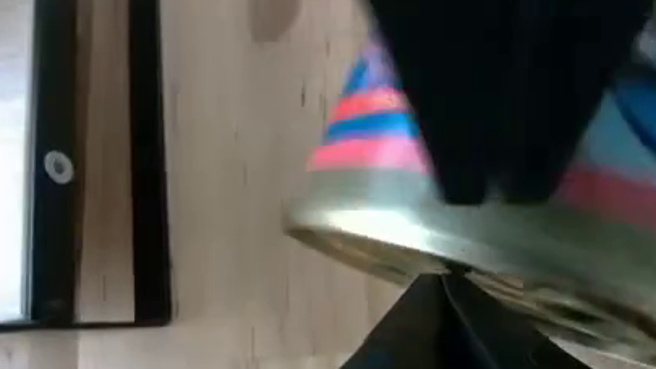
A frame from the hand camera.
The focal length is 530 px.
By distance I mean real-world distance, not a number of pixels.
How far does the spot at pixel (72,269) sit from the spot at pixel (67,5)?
In the real scene, the spot at pixel (67,5) and the spot at pixel (72,269) are separated by 6.6 cm, point to point.
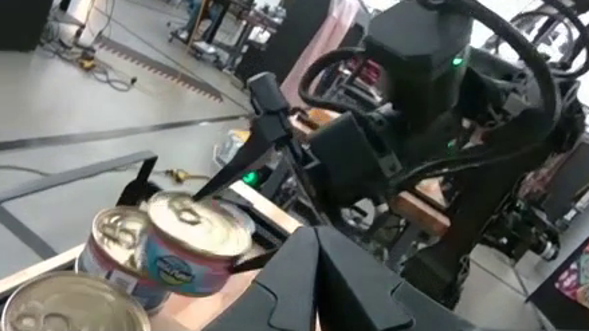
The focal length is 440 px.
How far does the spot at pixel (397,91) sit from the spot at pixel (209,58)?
In the real scene, the spot at pixel (209,58) and the spot at pixel (397,91) are separated by 541.2 cm, point to point.
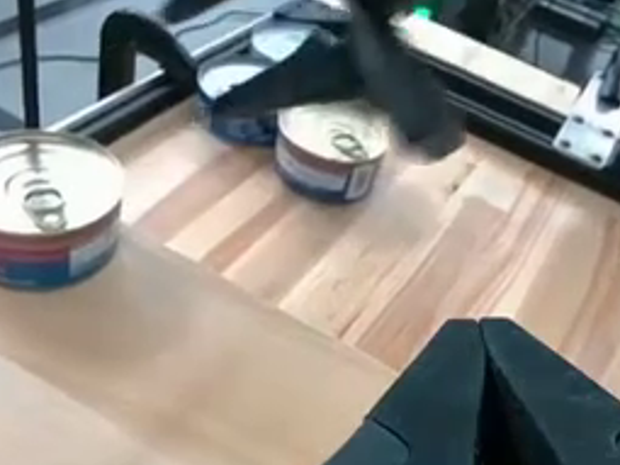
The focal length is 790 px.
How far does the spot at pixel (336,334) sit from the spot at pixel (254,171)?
In the real scene, the spot at pixel (254,171) and the spot at pixel (336,334) are separated by 17.0 cm, point to point.
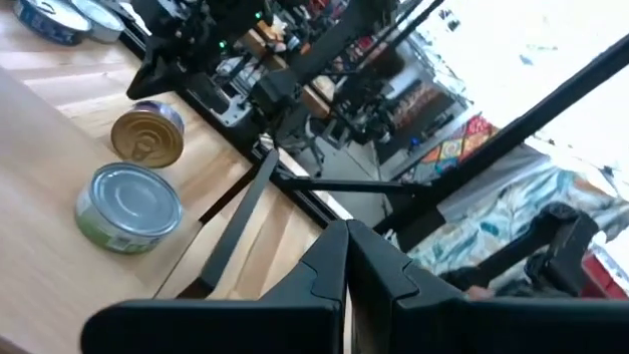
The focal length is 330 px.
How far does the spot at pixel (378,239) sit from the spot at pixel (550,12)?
In the real scene, the spot at pixel (550,12) and the spot at pixel (378,239) are separated by 484.8 cm, point to point.
